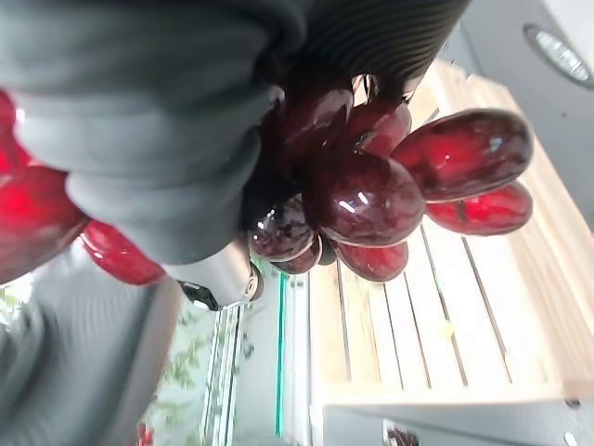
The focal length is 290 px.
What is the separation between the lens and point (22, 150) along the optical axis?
2.85 inches

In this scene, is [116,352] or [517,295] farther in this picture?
[517,295]

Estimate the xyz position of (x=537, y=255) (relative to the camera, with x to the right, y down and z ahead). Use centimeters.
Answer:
(18.3, 1.3, 21.0)

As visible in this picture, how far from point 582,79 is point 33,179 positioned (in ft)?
3.20

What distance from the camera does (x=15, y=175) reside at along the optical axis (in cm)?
7.3

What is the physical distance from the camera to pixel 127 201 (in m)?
0.05

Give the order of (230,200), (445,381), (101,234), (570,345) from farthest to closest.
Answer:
(445,381) > (570,345) > (101,234) > (230,200)

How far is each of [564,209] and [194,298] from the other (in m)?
0.34

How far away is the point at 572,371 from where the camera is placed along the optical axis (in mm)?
165

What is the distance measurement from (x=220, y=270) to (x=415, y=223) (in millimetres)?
50

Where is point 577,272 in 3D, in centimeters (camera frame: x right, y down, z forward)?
(22.3, 2.6, 21.9)

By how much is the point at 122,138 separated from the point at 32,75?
0.041 ft

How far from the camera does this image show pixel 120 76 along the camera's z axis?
0.04 meters

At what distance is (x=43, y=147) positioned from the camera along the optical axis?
0.05 meters

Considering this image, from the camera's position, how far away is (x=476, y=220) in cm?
9.0

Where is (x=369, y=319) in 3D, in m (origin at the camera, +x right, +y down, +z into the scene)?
(0.167, 0.157, 0.563)

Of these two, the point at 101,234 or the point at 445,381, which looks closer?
the point at 101,234

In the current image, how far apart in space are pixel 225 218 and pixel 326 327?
51.6 centimetres

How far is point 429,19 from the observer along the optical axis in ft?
0.20

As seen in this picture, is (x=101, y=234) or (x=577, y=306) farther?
(x=577, y=306)

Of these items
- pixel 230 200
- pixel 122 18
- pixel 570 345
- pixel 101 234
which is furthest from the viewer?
pixel 570 345

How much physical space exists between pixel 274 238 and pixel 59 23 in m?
0.06

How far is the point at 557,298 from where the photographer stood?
7.66 inches
